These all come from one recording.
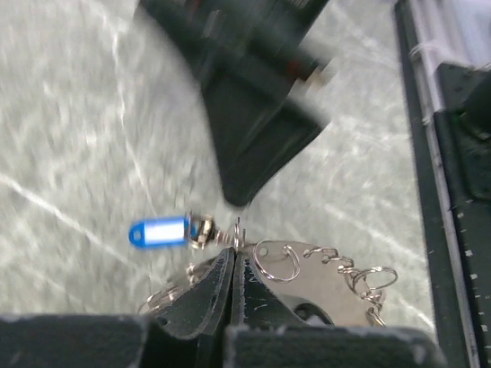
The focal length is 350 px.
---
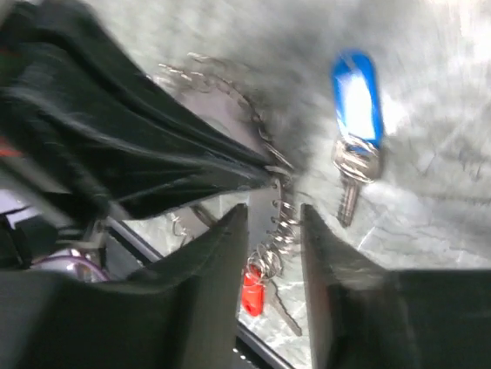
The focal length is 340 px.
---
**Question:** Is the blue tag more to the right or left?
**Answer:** Right.

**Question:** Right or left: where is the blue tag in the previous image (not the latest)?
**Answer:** Left.

